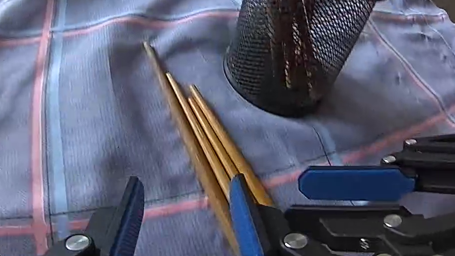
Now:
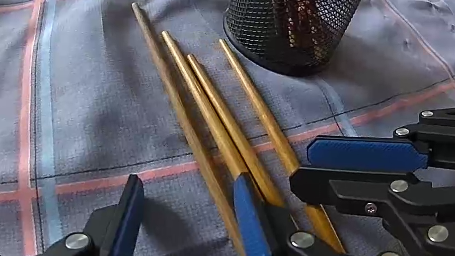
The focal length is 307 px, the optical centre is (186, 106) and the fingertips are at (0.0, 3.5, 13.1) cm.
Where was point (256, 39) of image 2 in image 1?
[255, 82]
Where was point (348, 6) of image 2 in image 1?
[344, 48]
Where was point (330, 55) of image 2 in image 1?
[324, 96]
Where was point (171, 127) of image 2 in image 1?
[175, 168]
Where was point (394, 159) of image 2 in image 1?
[383, 186]
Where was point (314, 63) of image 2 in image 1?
[308, 104]
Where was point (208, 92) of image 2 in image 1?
[208, 132]
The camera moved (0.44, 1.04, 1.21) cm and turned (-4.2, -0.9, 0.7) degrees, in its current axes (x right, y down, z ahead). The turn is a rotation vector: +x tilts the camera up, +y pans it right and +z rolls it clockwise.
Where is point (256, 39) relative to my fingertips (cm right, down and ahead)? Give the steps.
Same point in image 1: (255, 82)
Lens distortion: too large to triangulate
Depth ≈ 17.4 cm
Right of the camera ≈ 4.1 cm
Down from the camera ≈ -3.9 cm
Offset = (right, down, depth) − fingertips = (4.1, -3.9, 17.4) − (0.0, 3.5, 13.1) = (4.1, -7.4, 4.3) cm
If I closed now, would that point be between the fingertips? no
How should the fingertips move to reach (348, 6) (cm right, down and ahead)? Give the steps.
Same point in image 1: (344, 48)
Lens distortion: too large to triangulate
Depth ≈ 14.5 cm
Right of the camera ≈ 8.9 cm
Down from the camera ≈ -5.5 cm
Offset = (right, down, depth) − fingertips = (8.9, -5.5, 14.5) − (0.0, 3.5, 13.1) = (8.9, -9.0, 1.4) cm
If I closed now, would that point be between the fingertips? no
